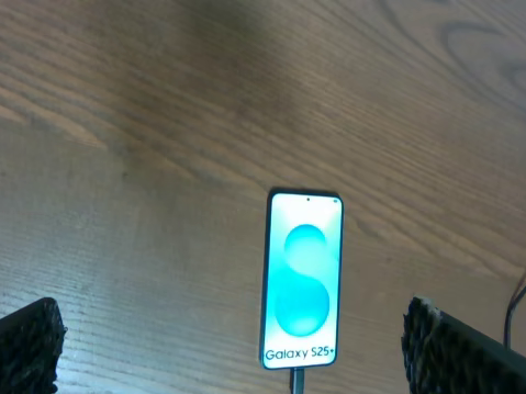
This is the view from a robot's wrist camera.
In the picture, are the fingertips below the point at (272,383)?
No.
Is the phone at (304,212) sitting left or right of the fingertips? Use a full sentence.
Aligning the TCP with the phone at (304,212) requires a shift to the right.
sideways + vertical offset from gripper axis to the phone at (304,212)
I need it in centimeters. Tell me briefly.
Go 5.9 cm right and 8.2 cm down.
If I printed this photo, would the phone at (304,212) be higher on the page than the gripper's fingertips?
Yes.
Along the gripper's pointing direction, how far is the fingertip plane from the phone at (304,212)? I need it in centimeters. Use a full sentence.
Projected onto the approach axis, the distance from the fingertips to the phone at (304,212) comes to 21.4 cm.
